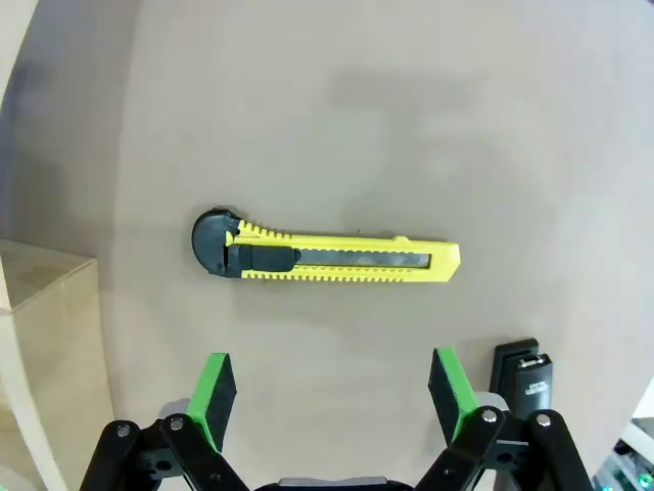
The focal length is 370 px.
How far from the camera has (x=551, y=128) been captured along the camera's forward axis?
0.603 ft

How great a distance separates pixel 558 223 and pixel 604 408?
0.206 meters

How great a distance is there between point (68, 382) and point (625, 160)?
38.2 centimetres

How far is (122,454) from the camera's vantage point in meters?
0.080

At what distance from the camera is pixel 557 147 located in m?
0.187

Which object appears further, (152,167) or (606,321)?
(606,321)

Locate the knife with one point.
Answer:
[325, 259]

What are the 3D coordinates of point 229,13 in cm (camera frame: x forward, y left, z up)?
(16.2, 5.2, 12.6)

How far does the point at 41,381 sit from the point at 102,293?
0.075 metres

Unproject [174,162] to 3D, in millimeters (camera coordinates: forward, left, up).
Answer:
(184, 83, 49)

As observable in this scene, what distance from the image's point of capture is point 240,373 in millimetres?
224

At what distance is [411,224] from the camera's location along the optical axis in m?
0.199

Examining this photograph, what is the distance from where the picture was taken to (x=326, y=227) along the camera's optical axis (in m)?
0.198

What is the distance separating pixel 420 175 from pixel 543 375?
0.474 ft

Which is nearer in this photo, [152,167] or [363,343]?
[152,167]

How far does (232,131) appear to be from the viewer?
7.13 inches

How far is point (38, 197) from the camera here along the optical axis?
0.607 feet

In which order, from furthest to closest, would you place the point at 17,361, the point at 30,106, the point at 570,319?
the point at 570,319 > the point at 30,106 > the point at 17,361
